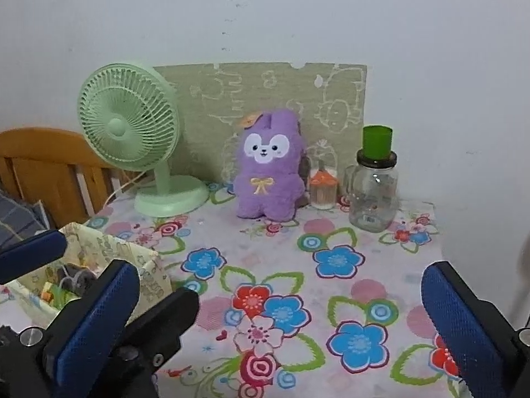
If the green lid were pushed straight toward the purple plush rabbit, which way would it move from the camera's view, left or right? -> Left.
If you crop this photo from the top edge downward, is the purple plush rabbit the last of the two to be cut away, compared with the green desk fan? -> Yes.
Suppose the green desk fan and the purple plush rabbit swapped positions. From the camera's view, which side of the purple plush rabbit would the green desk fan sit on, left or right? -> Right.
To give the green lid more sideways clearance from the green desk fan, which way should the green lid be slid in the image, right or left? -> Right.
